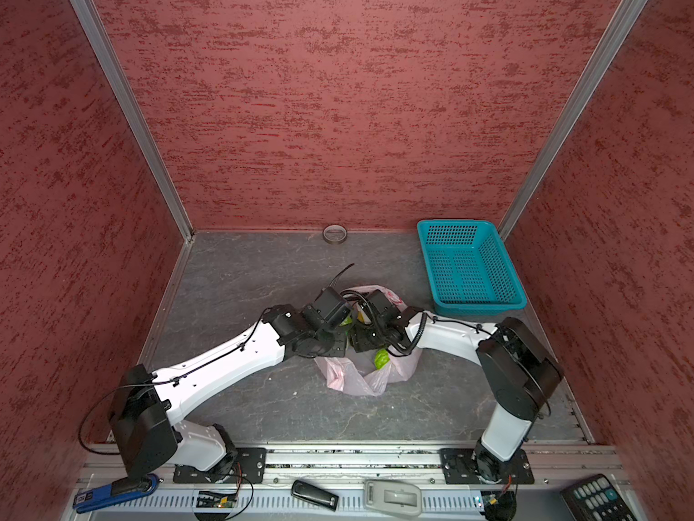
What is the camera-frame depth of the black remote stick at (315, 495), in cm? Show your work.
Edge pixels: (292, 486), (338, 504)
Actual size ≈ 10.8 cm
Apparent size = √((338 − 292)² + (504 − 486)²) = 49 px
Focal length ≈ 330 px
Depth = focal length × actual size ÷ apparent size = 330 × 10.8 ÷ 49 = 72.7 cm
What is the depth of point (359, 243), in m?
1.21
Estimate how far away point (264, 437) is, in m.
0.80
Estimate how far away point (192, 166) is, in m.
1.06
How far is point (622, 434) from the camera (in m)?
0.76
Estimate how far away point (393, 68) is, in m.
0.83
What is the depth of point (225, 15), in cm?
74.2
